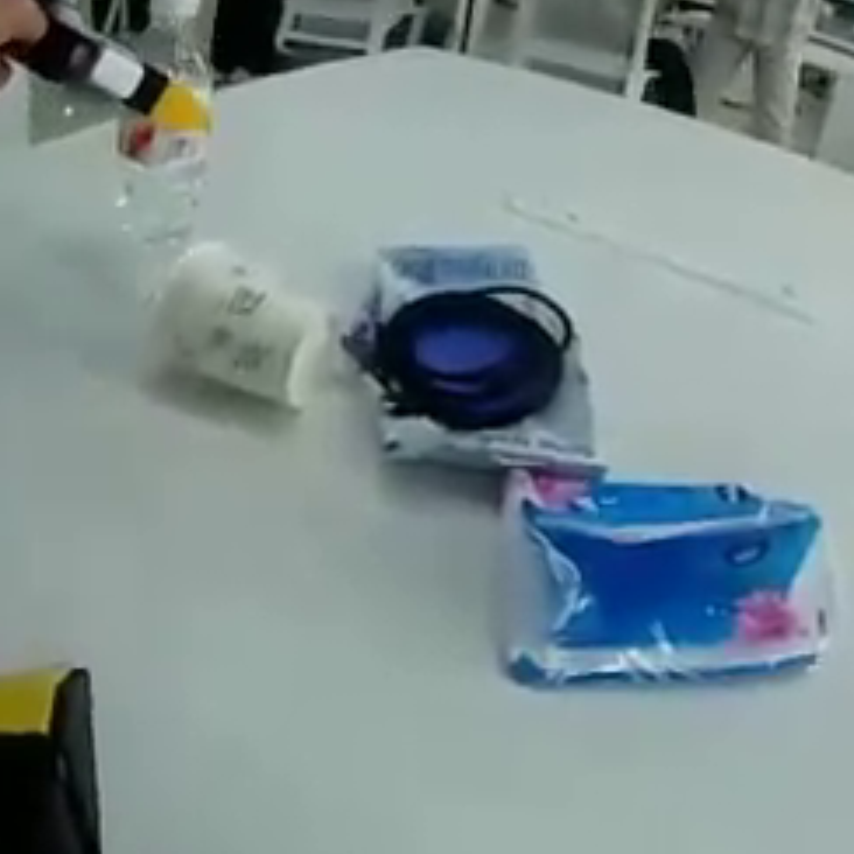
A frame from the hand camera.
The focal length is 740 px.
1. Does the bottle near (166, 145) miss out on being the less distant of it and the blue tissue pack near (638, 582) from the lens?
yes
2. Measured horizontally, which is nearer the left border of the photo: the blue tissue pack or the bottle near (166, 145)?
the bottle
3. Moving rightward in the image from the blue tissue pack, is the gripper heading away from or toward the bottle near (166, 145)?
away from
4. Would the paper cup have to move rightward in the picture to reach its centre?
yes
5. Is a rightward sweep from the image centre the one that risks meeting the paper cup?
no
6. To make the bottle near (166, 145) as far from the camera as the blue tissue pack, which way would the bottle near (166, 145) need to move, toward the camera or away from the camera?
toward the camera
